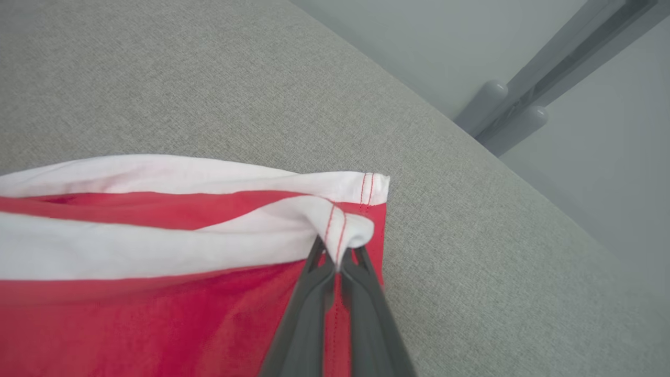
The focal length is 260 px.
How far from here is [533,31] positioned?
322mm

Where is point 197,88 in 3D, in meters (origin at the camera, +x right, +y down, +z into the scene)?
(-0.102, -0.090, 0.189)

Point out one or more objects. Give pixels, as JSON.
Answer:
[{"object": "garment", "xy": [156, 246]}]

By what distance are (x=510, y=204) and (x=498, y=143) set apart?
0.341 meters

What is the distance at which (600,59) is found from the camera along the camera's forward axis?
0.301 m

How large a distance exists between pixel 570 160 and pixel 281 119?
488mm

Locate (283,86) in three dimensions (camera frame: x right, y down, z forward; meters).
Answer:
(-0.040, -0.096, 0.201)

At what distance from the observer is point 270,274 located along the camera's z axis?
0.148 m

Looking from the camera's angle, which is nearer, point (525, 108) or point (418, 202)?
point (418, 202)

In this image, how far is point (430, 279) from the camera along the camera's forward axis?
0.163 m

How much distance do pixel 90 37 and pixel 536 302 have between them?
385mm

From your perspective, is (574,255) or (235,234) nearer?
(235,234)

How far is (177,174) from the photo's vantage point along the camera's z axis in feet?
0.510

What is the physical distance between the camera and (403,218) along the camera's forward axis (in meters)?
0.176

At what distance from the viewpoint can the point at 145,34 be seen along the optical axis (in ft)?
0.663

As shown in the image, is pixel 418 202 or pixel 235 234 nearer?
pixel 235 234

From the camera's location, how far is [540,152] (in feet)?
1.457

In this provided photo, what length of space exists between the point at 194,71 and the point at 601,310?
0.343m
